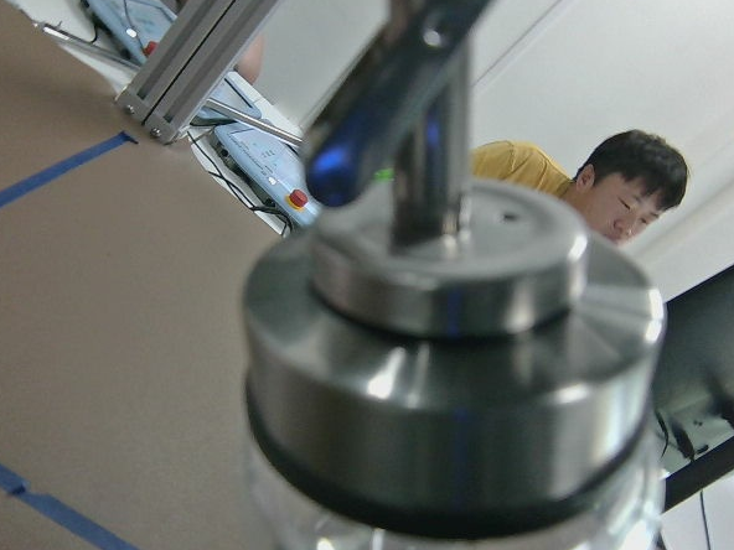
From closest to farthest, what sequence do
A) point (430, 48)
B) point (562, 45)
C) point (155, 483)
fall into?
1. point (430, 48)
2. point (155, 483)
3. point (562, 45)

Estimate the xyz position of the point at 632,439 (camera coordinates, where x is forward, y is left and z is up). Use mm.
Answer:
(144, -67, -41)

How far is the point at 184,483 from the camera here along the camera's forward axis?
1.130 ft

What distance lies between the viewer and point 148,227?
1.594 feet

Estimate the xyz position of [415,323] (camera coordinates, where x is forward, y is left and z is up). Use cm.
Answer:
(12.4, -1.1, -1.1)

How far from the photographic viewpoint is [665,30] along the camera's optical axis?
214.2cm

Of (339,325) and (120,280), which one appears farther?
(120,280)

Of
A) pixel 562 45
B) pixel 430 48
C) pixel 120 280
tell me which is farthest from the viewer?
pixel 562 45

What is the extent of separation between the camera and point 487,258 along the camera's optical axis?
0.426ft

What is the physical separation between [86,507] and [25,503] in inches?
1.15

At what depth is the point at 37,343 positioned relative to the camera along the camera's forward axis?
33.8cm

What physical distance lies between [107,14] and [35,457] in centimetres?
81.3

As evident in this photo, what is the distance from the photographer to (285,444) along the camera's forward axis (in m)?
0.131

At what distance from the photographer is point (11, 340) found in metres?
0.327

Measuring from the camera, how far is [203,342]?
44.0 cm

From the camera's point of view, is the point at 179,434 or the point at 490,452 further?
the point at 179,434

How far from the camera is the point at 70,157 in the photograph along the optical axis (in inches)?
18.66

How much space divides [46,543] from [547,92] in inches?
93.04

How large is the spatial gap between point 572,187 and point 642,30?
53.67 inches

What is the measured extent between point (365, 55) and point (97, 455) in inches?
11.29

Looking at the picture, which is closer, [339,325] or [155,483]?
[339,325]

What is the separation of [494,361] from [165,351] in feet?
1.082

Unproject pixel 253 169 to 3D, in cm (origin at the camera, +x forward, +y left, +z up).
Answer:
(89.4, 17.7, 16.5)
